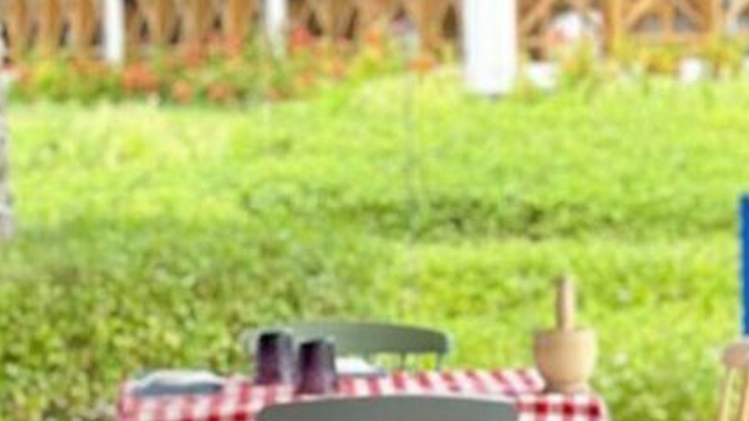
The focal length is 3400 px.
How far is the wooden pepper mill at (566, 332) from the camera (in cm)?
671.5
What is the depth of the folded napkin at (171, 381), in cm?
674.2
